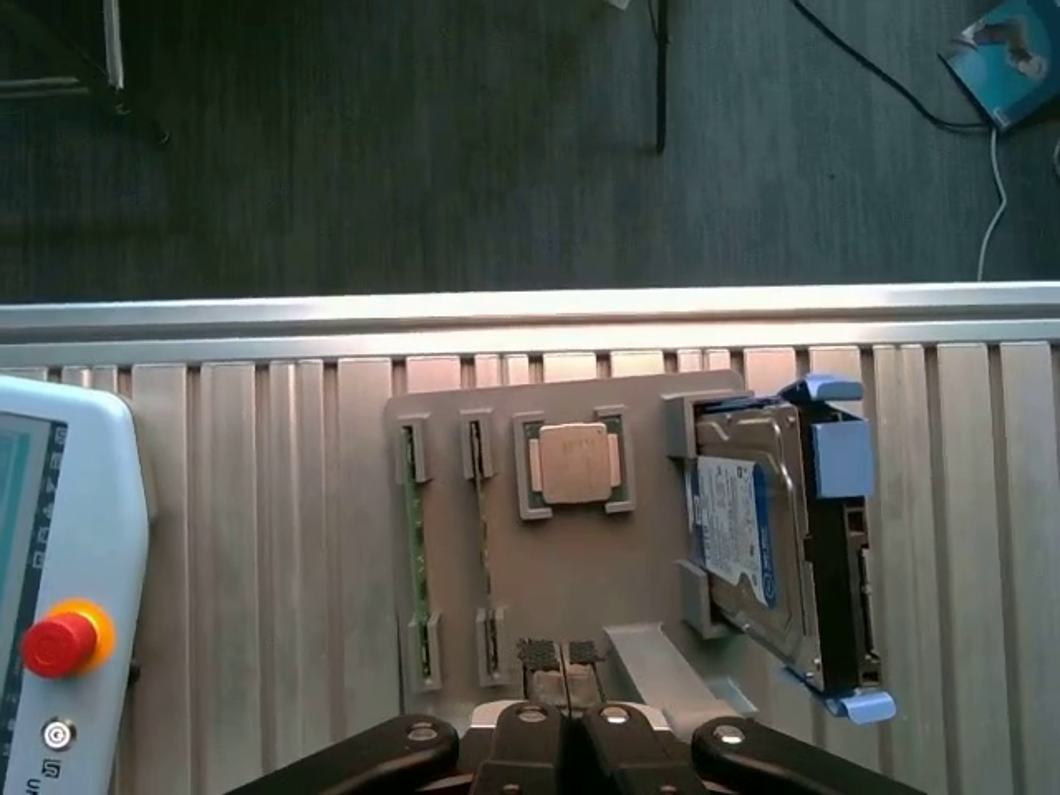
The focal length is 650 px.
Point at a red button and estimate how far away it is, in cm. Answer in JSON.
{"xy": [60, 641], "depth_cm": 31.1}
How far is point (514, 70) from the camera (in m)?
1.26
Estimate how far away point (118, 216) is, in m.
1.21
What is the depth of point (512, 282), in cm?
123.7
